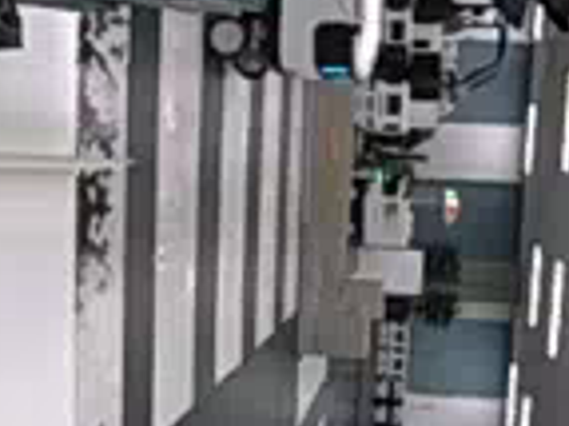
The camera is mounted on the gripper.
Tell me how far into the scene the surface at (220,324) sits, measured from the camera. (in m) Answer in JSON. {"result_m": 4.23}
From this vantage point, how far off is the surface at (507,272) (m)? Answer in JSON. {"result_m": 11.49}
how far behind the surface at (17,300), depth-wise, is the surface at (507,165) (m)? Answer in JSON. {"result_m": 10.76}
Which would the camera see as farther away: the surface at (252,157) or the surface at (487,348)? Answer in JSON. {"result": "surface at (487,348)"}
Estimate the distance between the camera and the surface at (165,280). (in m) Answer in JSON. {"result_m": 3.35}
